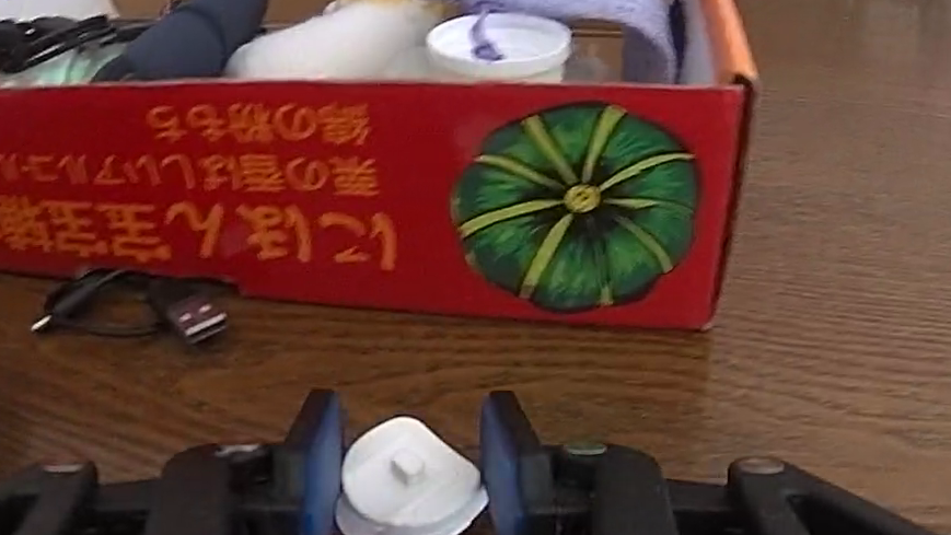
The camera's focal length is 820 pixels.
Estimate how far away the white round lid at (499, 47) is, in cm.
23.2
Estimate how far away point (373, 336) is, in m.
0.218
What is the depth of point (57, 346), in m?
0.225
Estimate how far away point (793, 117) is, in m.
0.309
